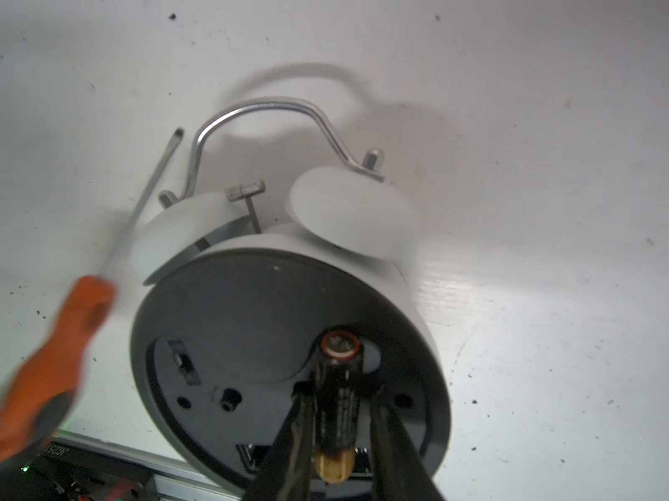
Check if pixel (534, 361) is closer to camera than the battery @ (337, 390). (yes/no) no
Check if pixel (390, 388) is closer to camera than pixel (291, 461). (yes/no) no
Check if pixel (353, 426) is closer to camera than pixel (626, 365). (yes/no) yes
